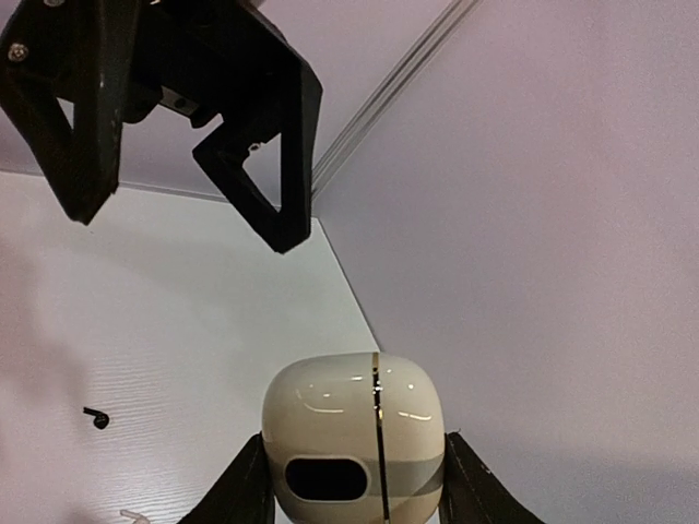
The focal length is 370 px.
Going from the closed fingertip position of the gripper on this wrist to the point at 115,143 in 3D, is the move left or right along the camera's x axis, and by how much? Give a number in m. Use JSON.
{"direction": "left", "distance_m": 0.046}

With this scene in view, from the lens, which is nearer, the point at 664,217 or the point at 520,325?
the point at 664,217

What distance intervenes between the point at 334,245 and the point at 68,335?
524 mm

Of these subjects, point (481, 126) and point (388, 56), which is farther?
point (388, 56)

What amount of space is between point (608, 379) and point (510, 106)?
41.1 centimetres

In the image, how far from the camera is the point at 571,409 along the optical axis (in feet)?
1.357

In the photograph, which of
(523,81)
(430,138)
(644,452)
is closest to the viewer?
(644,452)

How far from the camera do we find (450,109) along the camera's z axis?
22.52 inches

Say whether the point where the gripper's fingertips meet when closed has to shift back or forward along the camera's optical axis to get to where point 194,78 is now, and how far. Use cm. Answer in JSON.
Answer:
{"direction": "forward", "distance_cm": 4.3}

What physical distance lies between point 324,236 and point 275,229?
635 millimetres

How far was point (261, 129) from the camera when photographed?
0.155 meters

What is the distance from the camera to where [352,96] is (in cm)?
65.2

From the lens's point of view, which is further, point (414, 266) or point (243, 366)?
point (414, 266)

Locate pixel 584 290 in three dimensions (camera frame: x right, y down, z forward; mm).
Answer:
(303, 39, 418)

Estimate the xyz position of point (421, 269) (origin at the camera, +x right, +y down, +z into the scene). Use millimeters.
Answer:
(114, 13, 604)

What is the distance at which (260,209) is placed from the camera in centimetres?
14.2

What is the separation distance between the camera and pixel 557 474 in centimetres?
41.2

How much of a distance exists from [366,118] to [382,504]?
696 millimetres

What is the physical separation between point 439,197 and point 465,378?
289 mm

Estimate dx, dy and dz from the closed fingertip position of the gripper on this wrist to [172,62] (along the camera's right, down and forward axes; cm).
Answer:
(-7.2, -13.1, 2.8)

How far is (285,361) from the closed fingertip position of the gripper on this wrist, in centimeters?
43.8

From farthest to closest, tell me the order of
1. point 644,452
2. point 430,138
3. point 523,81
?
1. point 430,138
2. point 523,81
3. point 644,452

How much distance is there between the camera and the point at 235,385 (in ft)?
1.433

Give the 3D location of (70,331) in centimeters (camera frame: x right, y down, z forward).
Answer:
(-31.9, 8.0, 33.5)

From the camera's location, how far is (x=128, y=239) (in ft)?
1.525

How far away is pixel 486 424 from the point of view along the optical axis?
0.502m

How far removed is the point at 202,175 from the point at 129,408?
1.507ft
